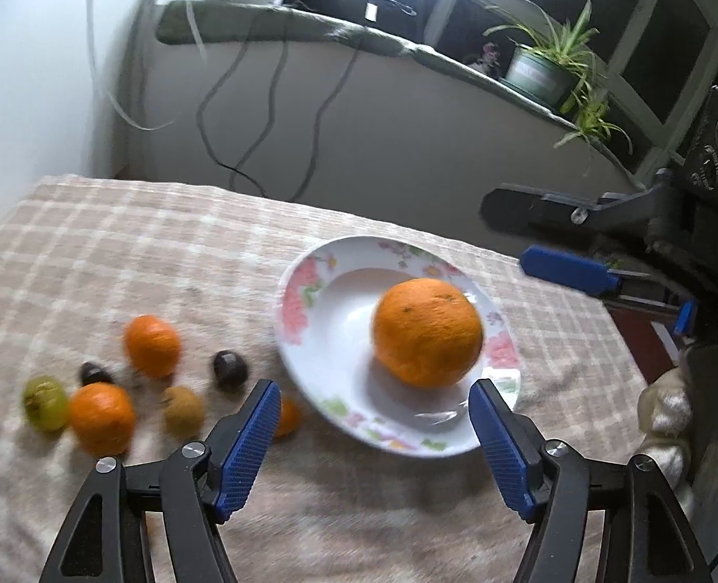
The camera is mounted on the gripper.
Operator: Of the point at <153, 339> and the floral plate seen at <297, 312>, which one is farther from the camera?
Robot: floral plate seen at <297, 312>
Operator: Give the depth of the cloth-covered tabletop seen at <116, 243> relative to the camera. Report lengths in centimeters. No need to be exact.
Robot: 22
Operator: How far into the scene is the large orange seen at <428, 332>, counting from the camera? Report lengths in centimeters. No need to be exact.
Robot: 18
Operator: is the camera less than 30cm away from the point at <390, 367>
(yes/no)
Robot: yes
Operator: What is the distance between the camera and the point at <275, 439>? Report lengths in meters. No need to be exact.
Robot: 0.17
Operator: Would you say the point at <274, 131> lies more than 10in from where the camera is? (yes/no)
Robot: yes
